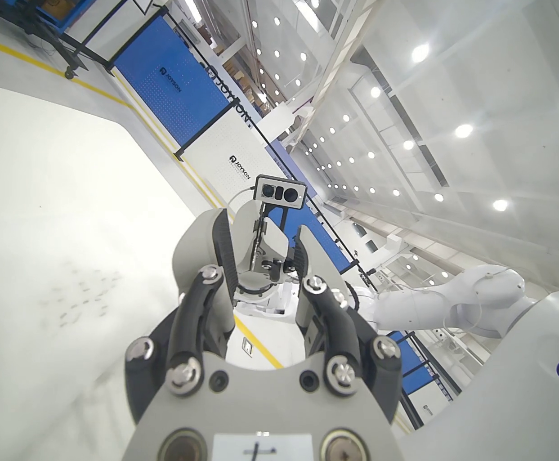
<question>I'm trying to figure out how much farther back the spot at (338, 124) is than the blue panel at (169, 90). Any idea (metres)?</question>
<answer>Around 3.51 m.</answer>
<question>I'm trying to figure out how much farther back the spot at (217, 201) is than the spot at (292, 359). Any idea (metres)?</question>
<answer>Around 1.02 m.</answer>
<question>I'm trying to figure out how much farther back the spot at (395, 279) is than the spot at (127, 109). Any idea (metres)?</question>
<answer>Around 4.19 m.</answer>
